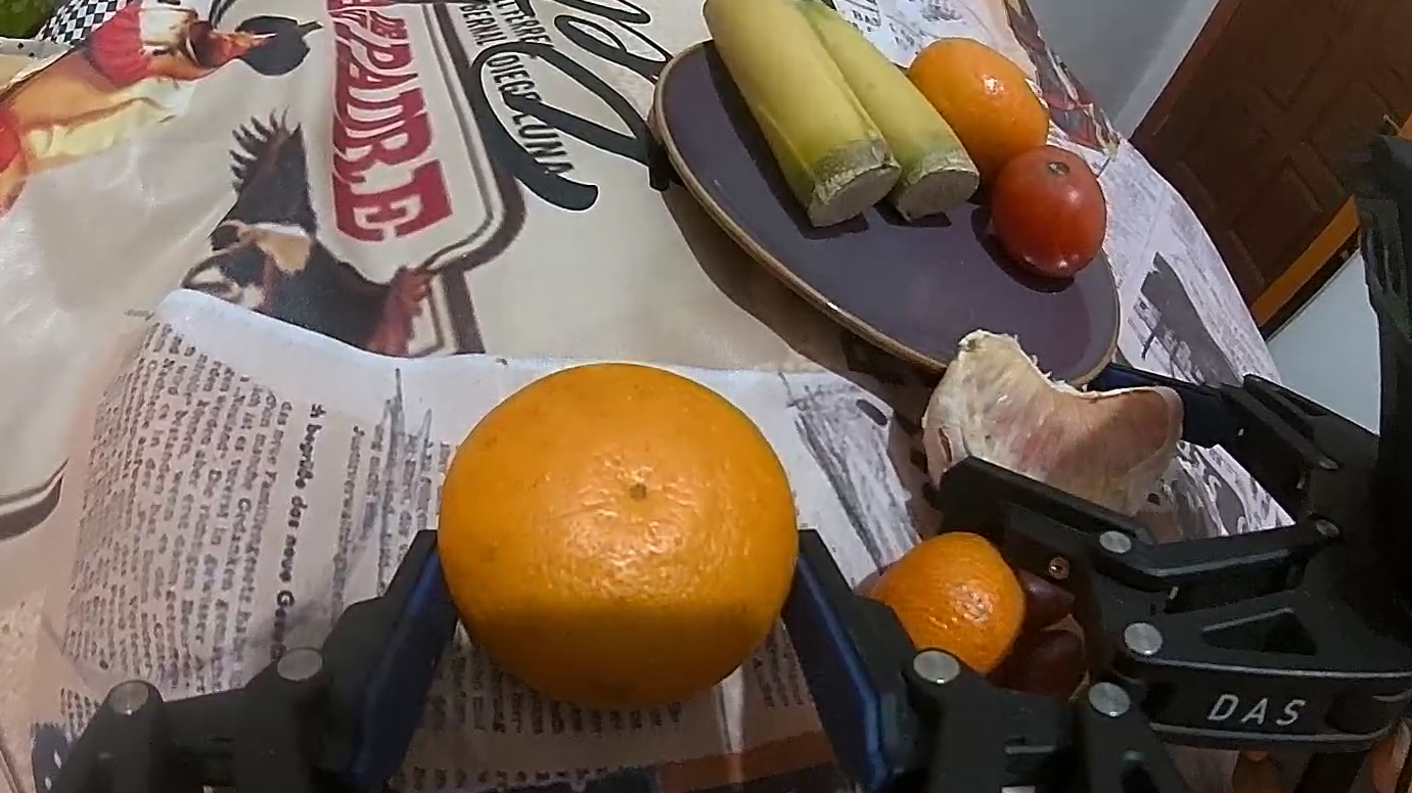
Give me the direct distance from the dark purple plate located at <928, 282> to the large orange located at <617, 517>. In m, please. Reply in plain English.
Taking depth into account, the dark purple plate located at <928, 282> and the large orange located at <617, 517> are 0.154 m apart.
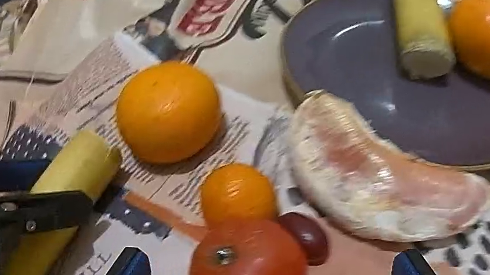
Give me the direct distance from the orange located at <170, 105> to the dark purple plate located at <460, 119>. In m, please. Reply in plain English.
Taking depth into account, the orange located at <170, 105> and the dark purple plate located at <460, 119> are 0.174 m apart.
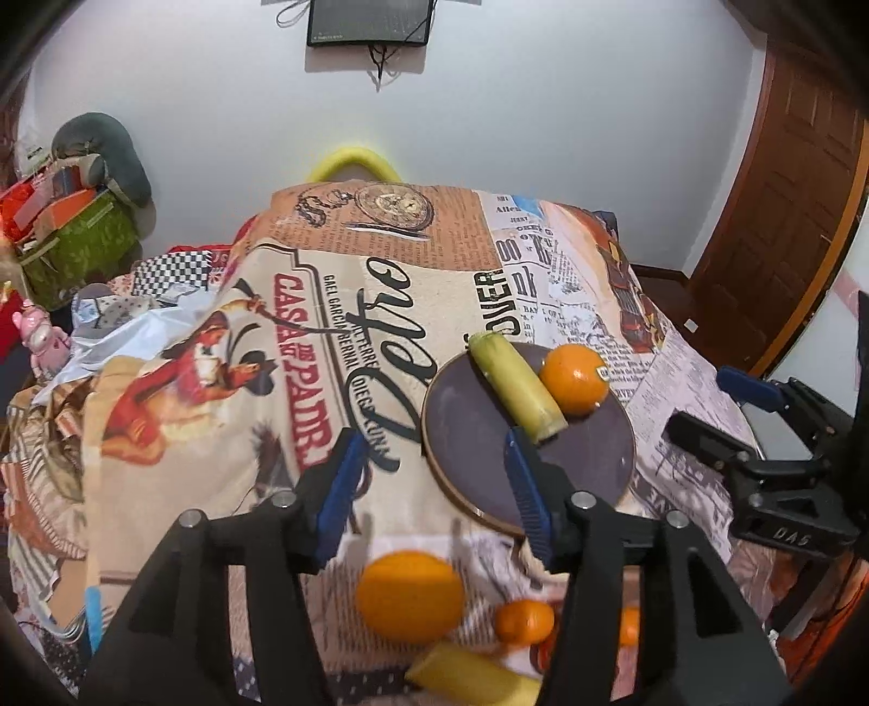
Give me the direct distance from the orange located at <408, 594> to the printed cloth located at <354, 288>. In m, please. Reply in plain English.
Taking depth into account, the orange located at <408, 594> and the printed cloth located at <354, 288> are 0.328 m apart.
